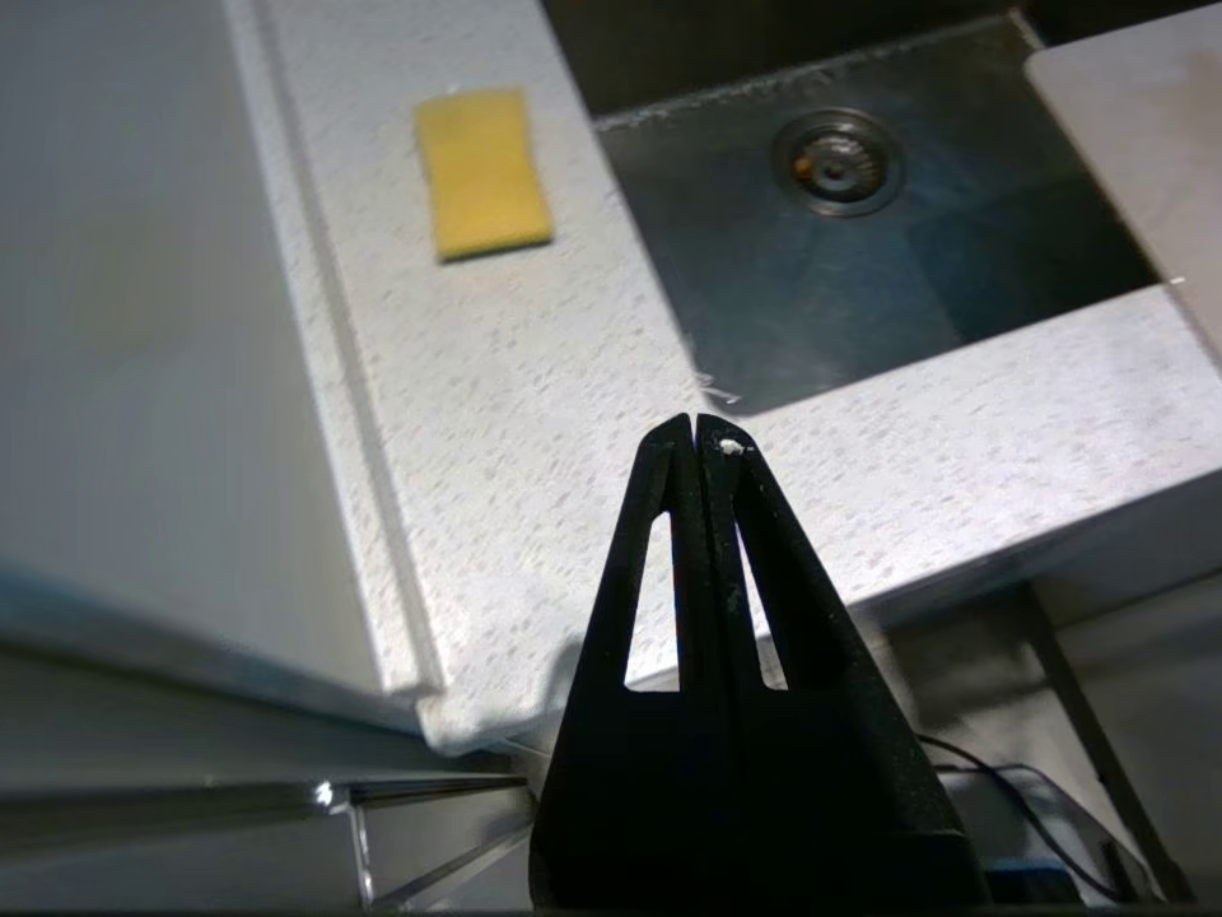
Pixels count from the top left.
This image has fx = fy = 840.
Looking at the sponge, how wide is it? 5.5 cm
